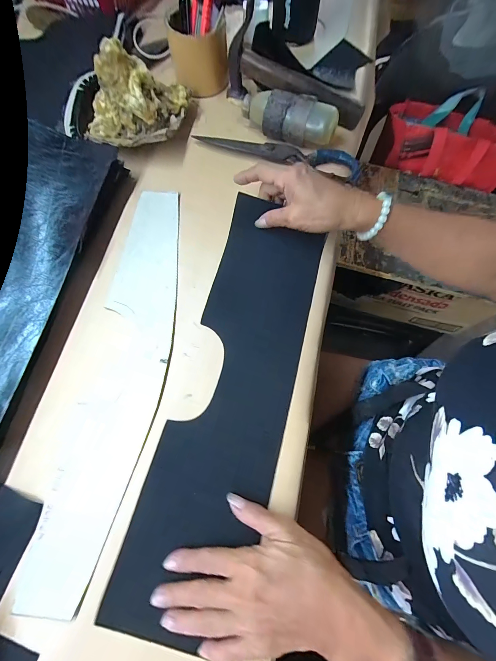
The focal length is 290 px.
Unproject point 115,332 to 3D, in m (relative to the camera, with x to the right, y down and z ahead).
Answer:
(-0.150, 0.002, 0.327)

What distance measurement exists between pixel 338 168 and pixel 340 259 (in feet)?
0.528

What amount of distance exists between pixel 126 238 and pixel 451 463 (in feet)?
1.289

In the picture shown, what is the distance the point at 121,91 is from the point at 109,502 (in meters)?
0.455

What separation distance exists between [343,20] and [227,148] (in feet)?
1.738

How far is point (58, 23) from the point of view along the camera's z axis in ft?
1.604

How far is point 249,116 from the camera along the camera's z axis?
40.1 cm

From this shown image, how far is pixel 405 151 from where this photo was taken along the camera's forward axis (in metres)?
0.606

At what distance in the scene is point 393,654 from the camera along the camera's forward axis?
0.629 ft

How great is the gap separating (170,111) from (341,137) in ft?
0.782

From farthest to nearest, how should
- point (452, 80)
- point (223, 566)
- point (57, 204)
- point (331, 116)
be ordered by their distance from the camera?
point (452, 80)
point (331, 116)
point (57, 204)
point (223, 566)

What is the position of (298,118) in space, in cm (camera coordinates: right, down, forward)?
(6.5, -27.0, 36.9)

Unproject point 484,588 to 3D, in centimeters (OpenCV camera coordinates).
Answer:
(11.9, 13.0, 14.7)

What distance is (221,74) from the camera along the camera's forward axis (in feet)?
1.360

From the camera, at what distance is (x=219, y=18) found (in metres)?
0.389

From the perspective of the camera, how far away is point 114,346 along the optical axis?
324 millimetres

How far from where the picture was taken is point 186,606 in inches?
9.22

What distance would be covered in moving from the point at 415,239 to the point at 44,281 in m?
0.393

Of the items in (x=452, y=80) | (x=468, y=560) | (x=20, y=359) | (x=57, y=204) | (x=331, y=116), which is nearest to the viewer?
(x=468, y=560)

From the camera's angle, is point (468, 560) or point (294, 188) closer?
point (468, 560)

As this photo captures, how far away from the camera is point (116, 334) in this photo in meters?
0.327

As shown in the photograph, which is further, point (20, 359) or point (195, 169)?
point (195, 169)

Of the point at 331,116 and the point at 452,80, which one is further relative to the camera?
the point at 452,80
